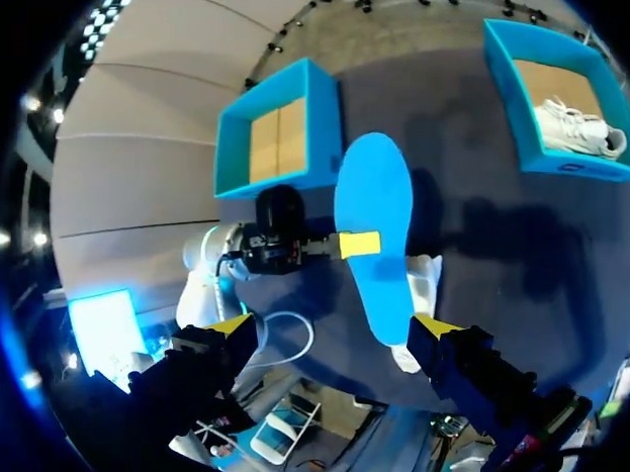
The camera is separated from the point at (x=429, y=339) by 8.2 cm.
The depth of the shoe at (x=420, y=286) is 34.7 cm.
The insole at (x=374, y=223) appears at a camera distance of 21.5 cm.
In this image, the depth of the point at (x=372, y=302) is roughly 23.1 cm.
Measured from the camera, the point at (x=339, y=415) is 156.2 cm away.
